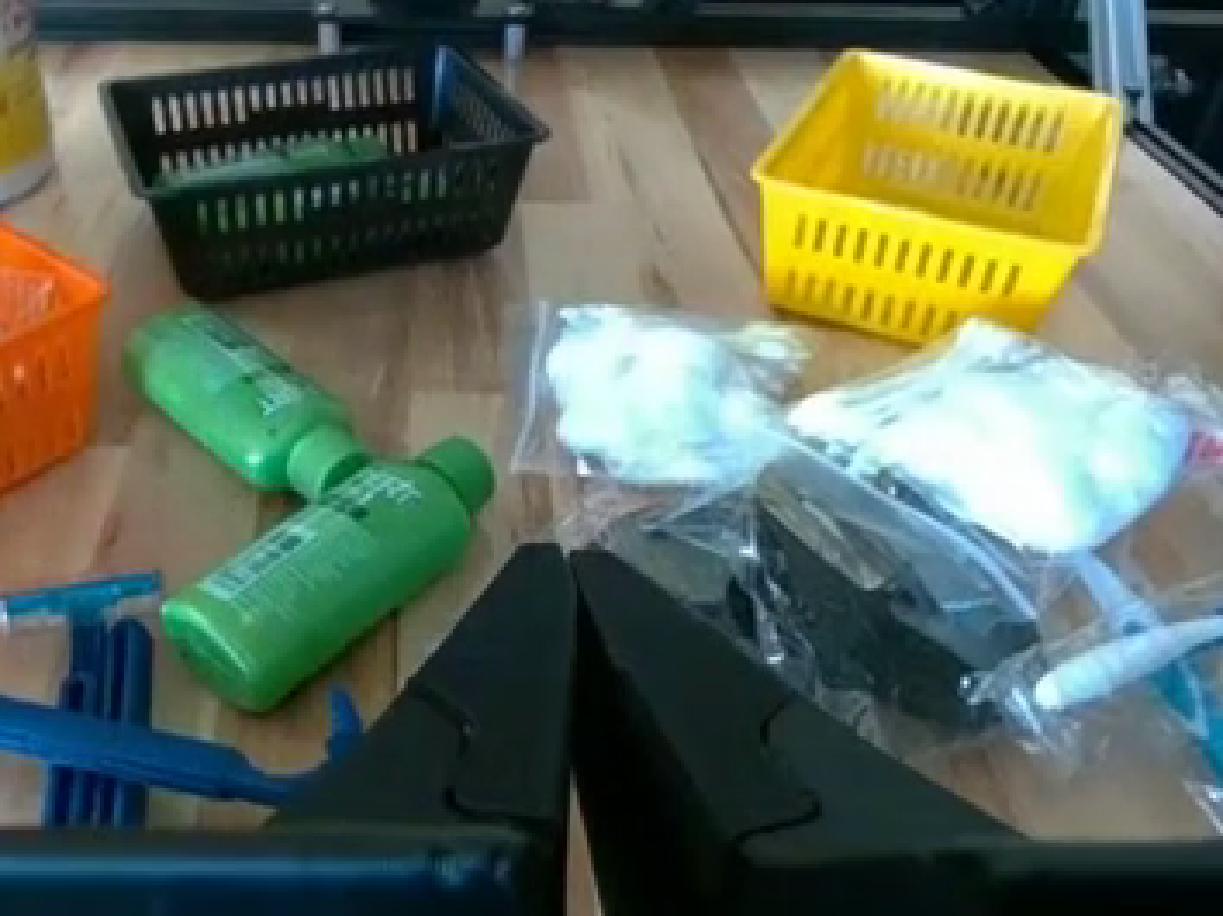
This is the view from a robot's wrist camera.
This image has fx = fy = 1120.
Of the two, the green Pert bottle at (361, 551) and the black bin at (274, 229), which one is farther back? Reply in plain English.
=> Between the green Pert bottle at (361, 551) and the black bin at (274, 229), the object deeper in the scene is the black bin.
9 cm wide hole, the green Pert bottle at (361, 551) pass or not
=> Yes
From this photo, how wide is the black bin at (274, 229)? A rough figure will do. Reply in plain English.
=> The width across the black bin at (274, 229) works out to 15 cm.
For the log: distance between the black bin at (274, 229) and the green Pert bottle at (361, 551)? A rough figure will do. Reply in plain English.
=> Between the black bin at (274, 229) and the green Pert bottle at (361, 551), the distance is 17 cm.
